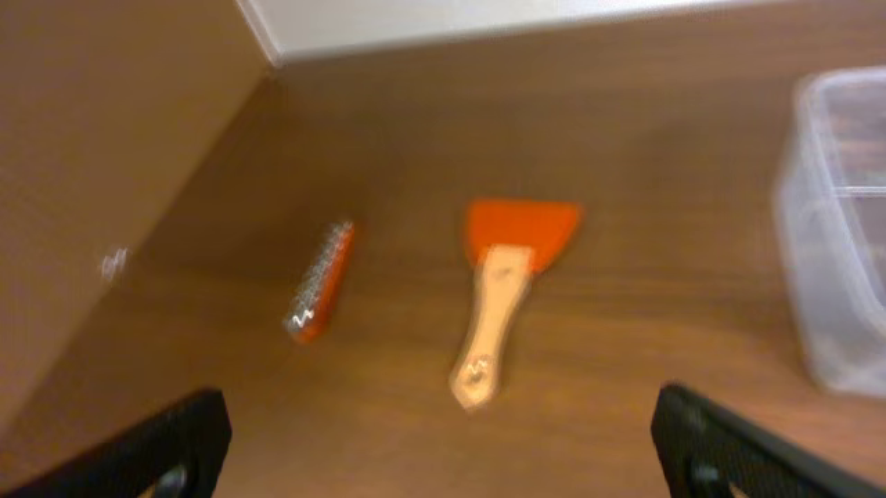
Straight-line from the fingertips, is the screwed cream handle at most 12 centimetres away? (Y/N)
Answer:
N
As pictured, is the orange-bladed scraper to the left or the right of the gripper fingers?
Answer:
right
